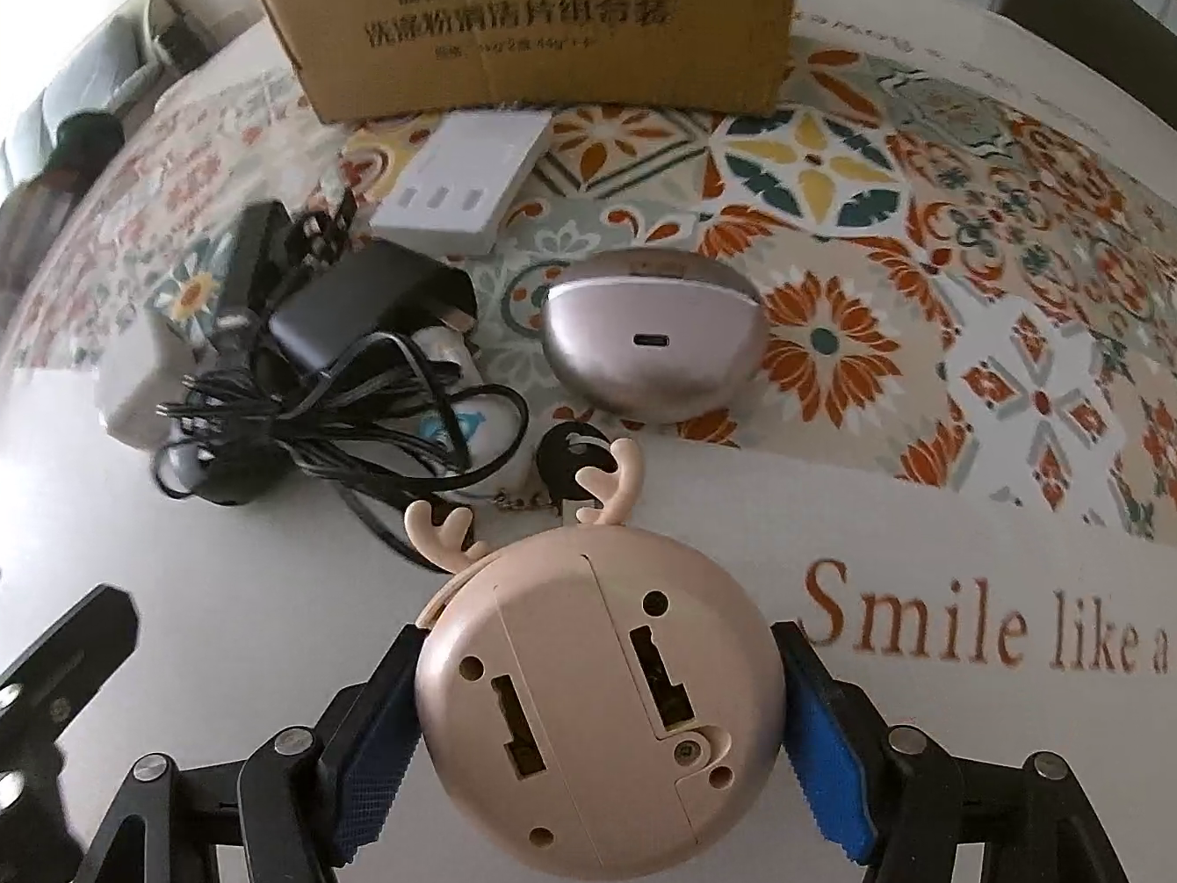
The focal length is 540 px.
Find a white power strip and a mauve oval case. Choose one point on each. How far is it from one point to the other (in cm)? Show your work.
White power strip: at (457, 186), depth ≈ 17.0 cm
Mauve oval case: at (652, 333), depth ≈ 13.0 cm
Offset in the image plane ≈ 9.7 cm
Depth offset = 17.0 − 13.0 = 4.0 cm
Straight-line distance = √(offset in the image plane² + depth offset²) = √(9.7² + 4.0²) = 10.5 cm
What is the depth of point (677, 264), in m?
0.136
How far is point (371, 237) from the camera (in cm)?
18.8
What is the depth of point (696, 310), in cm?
13.0
